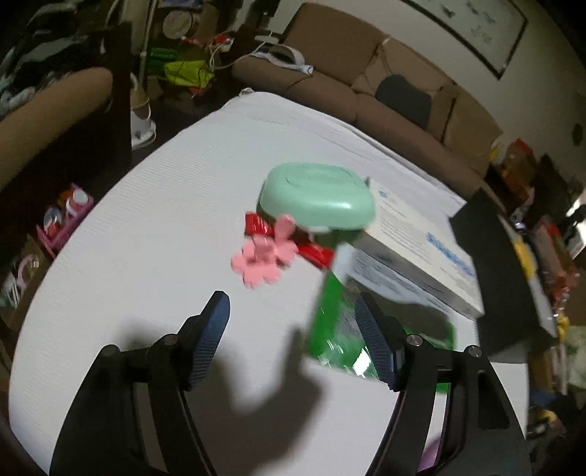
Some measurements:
Let me know the length of the mint green lid. Estimated 122mm.
Straight-line distance, the mint green lid located at (320,195) to the white box located at (401,240)? ~122mm
I want the one farther from the camera, the mint green lid or the white box. The white box is further.
